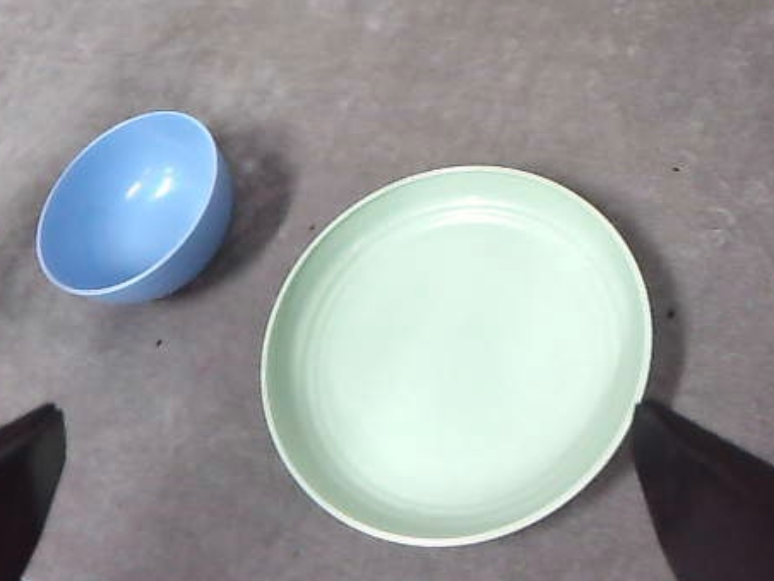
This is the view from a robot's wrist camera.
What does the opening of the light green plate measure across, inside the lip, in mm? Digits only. 184
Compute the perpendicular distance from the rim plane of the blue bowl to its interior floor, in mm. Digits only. 51
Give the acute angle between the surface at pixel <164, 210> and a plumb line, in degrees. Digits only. 75
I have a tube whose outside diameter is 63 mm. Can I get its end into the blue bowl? Yes.
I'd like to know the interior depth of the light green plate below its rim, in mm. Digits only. 21
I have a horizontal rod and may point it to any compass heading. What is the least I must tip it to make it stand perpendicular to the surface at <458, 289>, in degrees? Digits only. 88
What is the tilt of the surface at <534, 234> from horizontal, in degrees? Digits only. 26
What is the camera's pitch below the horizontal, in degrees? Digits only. 57
